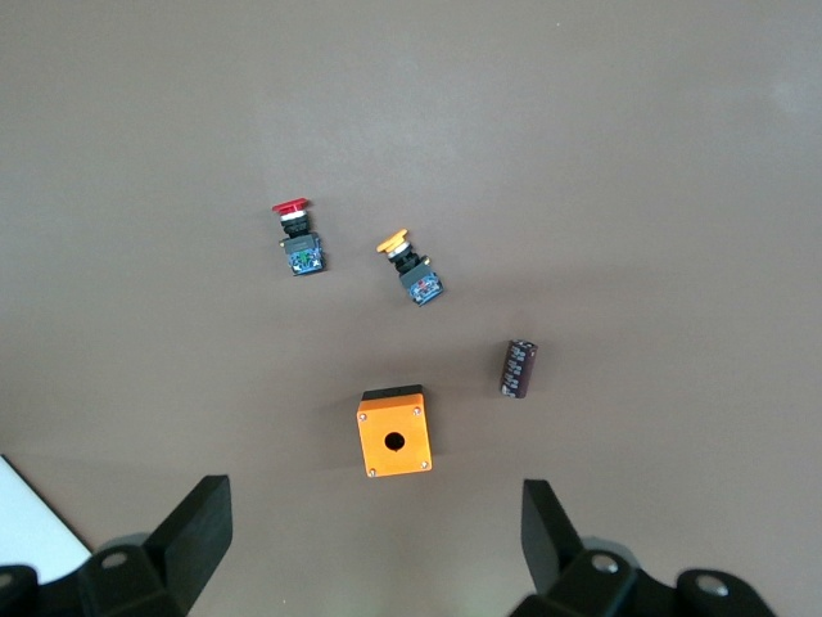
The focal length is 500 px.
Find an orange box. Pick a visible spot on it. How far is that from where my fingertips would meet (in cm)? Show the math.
Where the fingertips would meet: pixel (381, 491), depth ≈ 16.4 cm
Orange box: pixel (392, 424), depth ≈ 52.9 cm
Ahead = object depth - fingertip depth = 52.9 - 16.4 = 36.5 cm
Right of the fingertips ≈ -1.2 cm
Down from the fingertips ≈ 6.2 cm
Straight-line distance = √(ahead² + right² + down²) = √(36.5² + (-1.2)² + 6.2²) = 37.0 cm
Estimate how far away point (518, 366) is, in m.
0.56
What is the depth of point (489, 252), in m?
0.55
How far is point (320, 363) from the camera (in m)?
0.58
